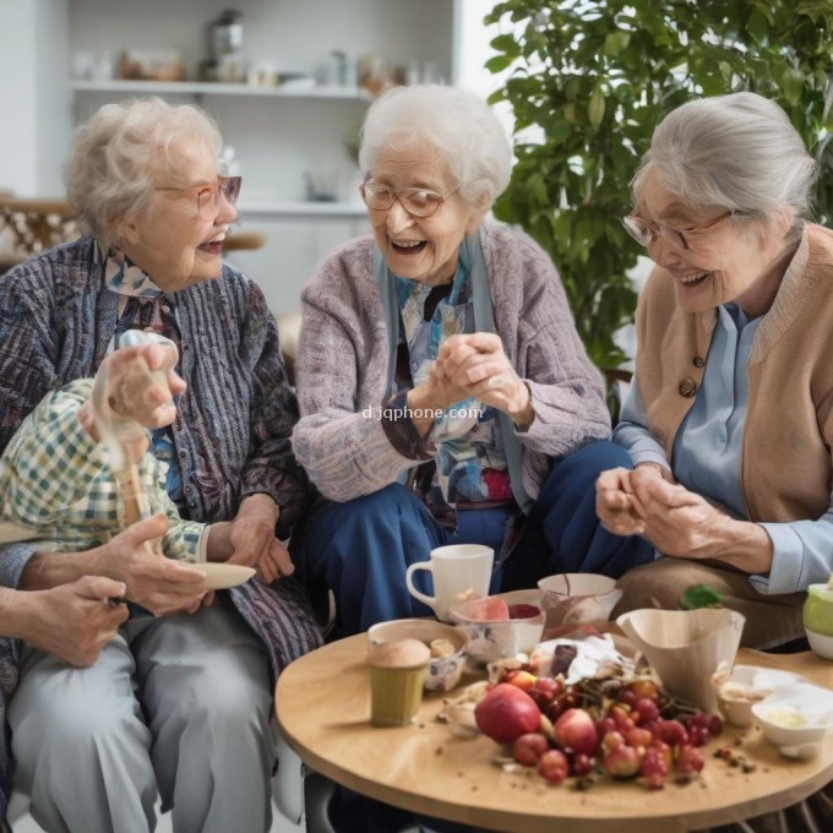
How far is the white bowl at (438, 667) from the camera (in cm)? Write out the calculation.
Opposite edges: (374, 624), (454, 687)
True size: about 13.3 cm
Size in the image = sqrt((454 - 374)^2 + (687 - 624)^2) = 102 px
Focal length: about 1210 px
Depth = focal length * true size / size in the image = 1210 * 13.3 / 102 = 157.8 cm
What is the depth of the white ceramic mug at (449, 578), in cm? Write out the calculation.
Opposite edges: (405, 579), (491, 579)
True size: about 12.0 cm
Size in the image = 491 - 405 = 86 px
Depth = focal length * true size / size in the image = 1210 * 12.0 / 86 = 168.8 cm
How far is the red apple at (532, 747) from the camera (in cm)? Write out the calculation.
Opposite edges: (512, 749), (549, 749)
True size: about 3.9 cm
Size in the image = 549 - 512 = 37 px
Depth = focal length * true size / size in the image = 1210 * 3.9 / 37 = 127.5 cm
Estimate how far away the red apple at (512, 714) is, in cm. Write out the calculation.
Opposite edges: (474, 714), (541, 714)
True size: about 7.3 cm
Size in the image = 541 - 474 = 67 px
Depth = focal length * true size / size in the image = 1210 * 7.3 / 67 = 131.8 cm
